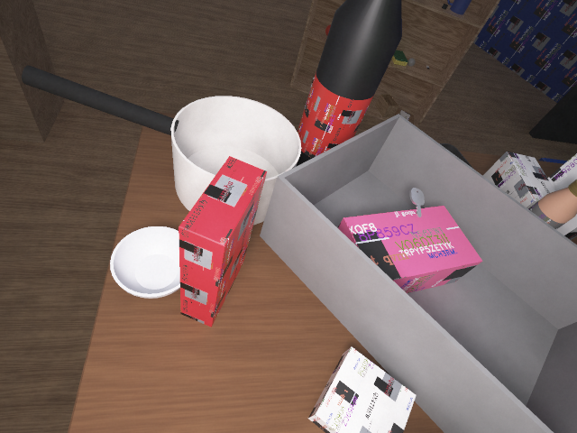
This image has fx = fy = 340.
Prompt: I want to know how far the spot at 434,232 is from the camera. Answer in a sentence.
Response: Seen from the camera, the spot at 434,232 lies at a depth of 18.3 in.

Prompt: i need the depth for the key at 416,199
Answer in a sentence.
Response: The estimated depth of the key at 416,199 from the camera is 18.9 in.

Prompt: What depth would a depth sensor at the camera report for the box at 414,246? Answer in a sentence.
Response: From where the picture was taken, the box at 414,246 is about 17.3 in away.

Prompt: How far away from the viewer does the spot at 339,240 sit? Answer in a sentence.
Response: The z-distance from the camera to the spot at 339,240 is 14.0 in.

